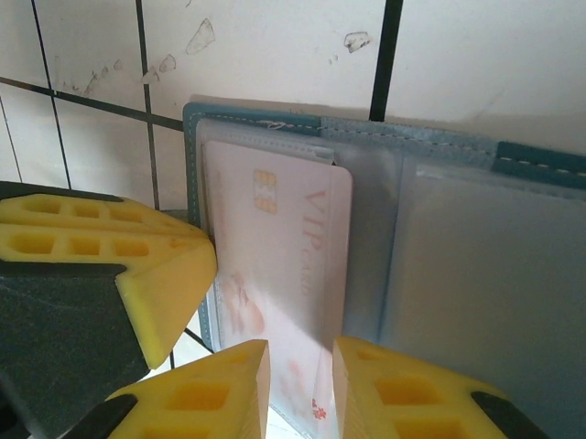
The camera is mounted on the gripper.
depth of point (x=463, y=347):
8.7 cm.
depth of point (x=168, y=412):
5.9 cm.
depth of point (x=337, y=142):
9.3 cm.
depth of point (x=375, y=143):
8.7 cm.
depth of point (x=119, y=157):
17.2 cm.
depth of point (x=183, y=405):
7.0 cm.
